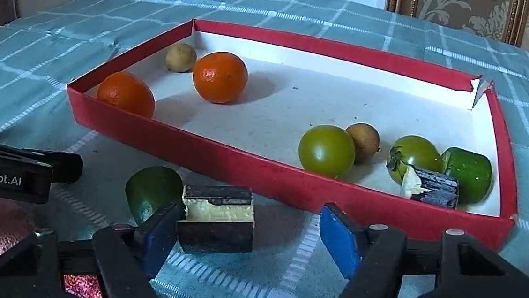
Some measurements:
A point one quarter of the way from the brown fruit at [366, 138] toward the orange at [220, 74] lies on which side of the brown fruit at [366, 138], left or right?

Left.

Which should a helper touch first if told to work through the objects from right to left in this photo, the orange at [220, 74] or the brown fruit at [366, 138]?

The brown fruit.

